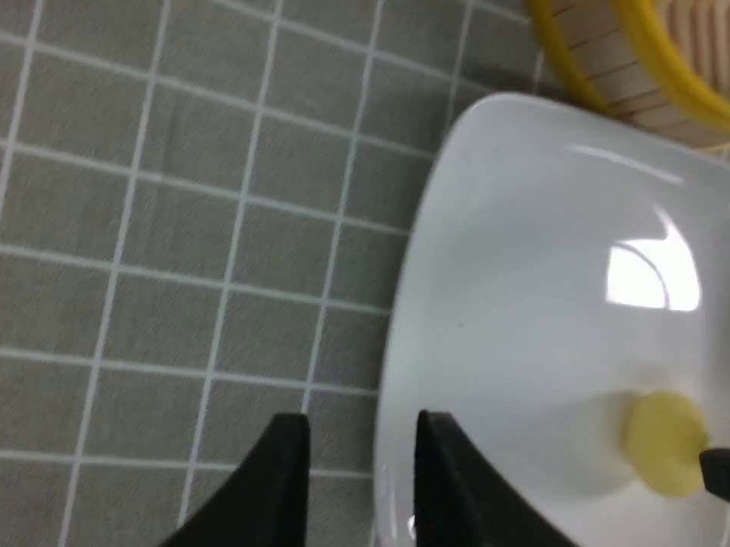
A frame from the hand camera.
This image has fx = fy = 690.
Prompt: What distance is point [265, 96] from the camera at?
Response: 315 millimetres

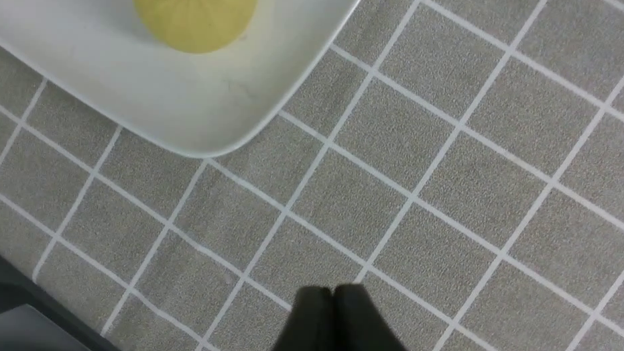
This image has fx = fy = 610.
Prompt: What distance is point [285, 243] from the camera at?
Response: 306 millimetres

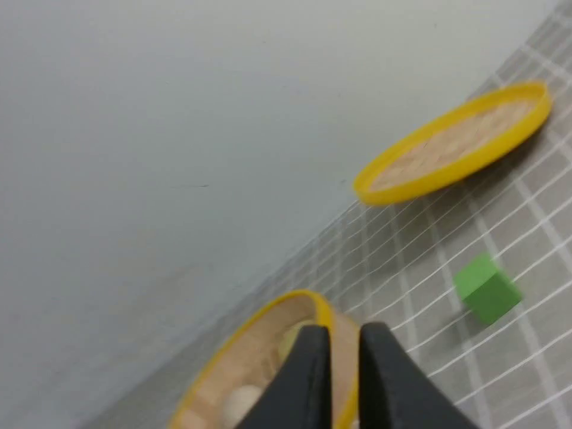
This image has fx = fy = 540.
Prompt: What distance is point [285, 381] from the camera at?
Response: 90 millimetres

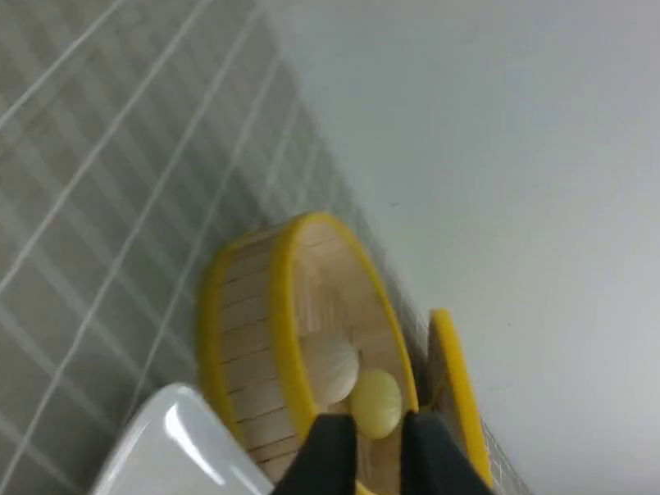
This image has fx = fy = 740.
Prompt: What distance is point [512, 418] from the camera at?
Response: 1116 millimetres

